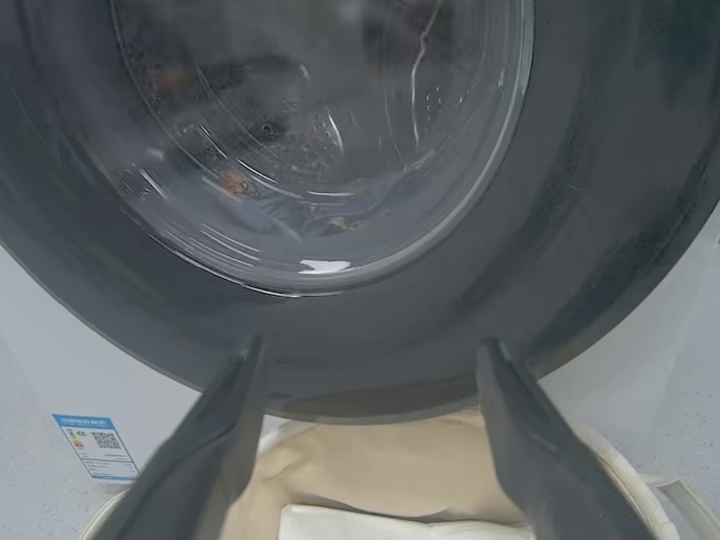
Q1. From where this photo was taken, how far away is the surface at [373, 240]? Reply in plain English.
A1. It's 0.393 m away.

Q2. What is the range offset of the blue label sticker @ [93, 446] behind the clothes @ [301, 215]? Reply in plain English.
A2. Around 0.146 m, I think.

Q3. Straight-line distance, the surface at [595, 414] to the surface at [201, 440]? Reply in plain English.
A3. Estimated: 0.450 m.

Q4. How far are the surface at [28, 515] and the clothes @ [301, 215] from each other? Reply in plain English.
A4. ~0.531 m

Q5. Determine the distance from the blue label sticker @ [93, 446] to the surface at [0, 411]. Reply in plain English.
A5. About 0.340 m apart.

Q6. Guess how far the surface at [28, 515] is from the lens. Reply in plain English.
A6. Roughly 0.616 m.

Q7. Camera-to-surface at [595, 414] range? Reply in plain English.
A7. The depth is 0.445 m.

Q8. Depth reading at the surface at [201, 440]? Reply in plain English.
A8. Maybe 0.078 m.

